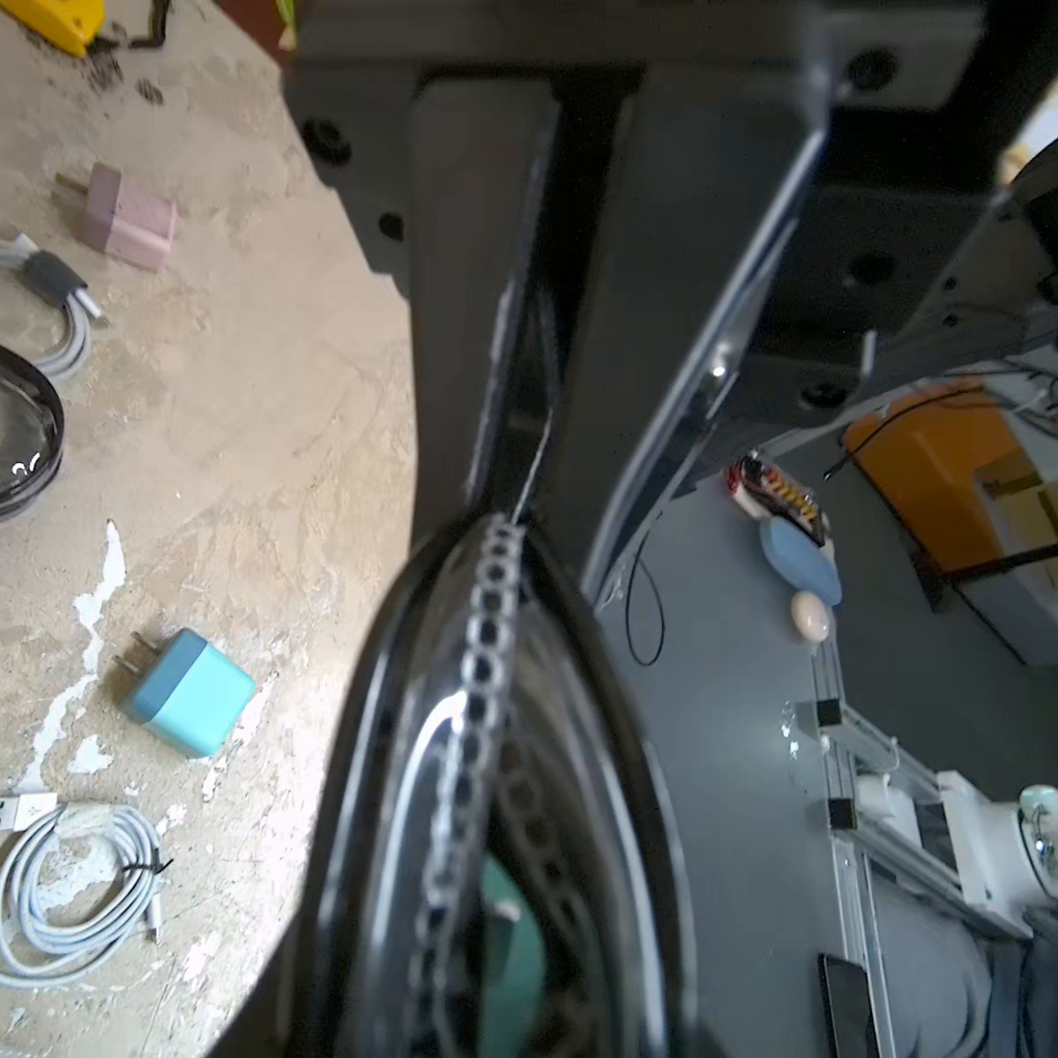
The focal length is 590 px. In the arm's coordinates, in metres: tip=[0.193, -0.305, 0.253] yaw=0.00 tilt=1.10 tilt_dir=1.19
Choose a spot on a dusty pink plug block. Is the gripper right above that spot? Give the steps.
Dusty pink plug block: pixel (127, 222)
Going straight down, the gripper lands at: (460, 858)
Offset right in the picture ≈ -0.090 m
Offset up in the picture ≈ 0.308 m
Picture right, in the arm's axes = (cos(yaw), sin(yaw)) = (cos(0.00), sin(0.00)) = (1.000, 0.000)
Picture up, in the arm's axes = (-sin(yaw), cos(yaw)) = (0.000, 1.000)
Move = offset right × picture right + offset up × picture up = -0.090 × (1.000, 0.000) + 0.308 × (0.000, 1.000) = (-0.090, 0.308) m
Target = tip + move = (0.193, -0.305) + (-0.090, 0.308) = (0.103, 0.003) m
Distance to move = √((-0.090)² + 0.308²) = 0.321 m
Lined up (within 0.02 m)? 0.321 ≥ 0.02, so no
